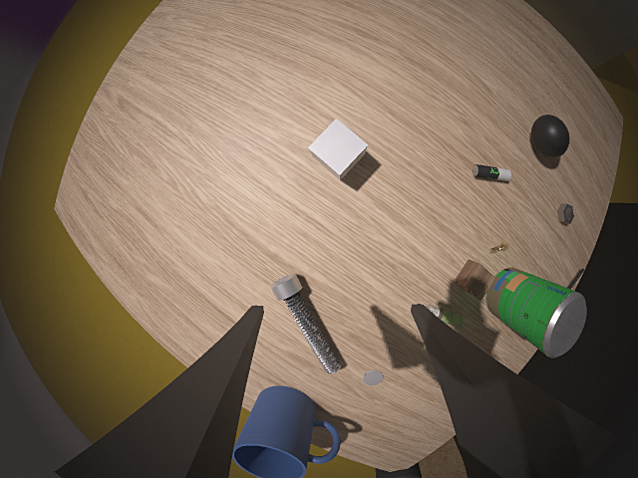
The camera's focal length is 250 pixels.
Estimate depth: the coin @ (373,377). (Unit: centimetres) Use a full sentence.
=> The coin @ (373,377) lies at roughly 27.9 centimeters from the camera.
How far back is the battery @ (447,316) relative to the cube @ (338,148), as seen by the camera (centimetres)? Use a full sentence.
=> Taking the cube @ (338,148) as the reference, the battery @ (447,316) is farther away by 3.3 centimeters.
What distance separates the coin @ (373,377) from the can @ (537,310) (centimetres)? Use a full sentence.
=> Measured in 3D, the distance from the coin @ (373,377) to the can @ (537,310) is 21.1 centimeters.
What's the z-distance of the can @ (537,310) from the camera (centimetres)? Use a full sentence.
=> Measured from the camera, the can @ (537,310) is 15.8 centimeters away.
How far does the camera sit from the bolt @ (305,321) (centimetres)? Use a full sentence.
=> The estimated depth of the bolt @ (305,321) from the camera is 25.6 centimeters.
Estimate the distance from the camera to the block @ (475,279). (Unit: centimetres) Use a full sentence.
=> The distance from the camera to the block @ (475,279) is 22.7 centimeters.
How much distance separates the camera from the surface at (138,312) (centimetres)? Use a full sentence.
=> The distance between the camera and the surface at (138,312) comes out to 30.8 centimeters.
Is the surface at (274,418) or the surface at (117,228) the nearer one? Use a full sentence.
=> Comparing the surface at (274,418) and the surface at (117,228), the smaller distance from the camera belongs to the surface at (274,418).
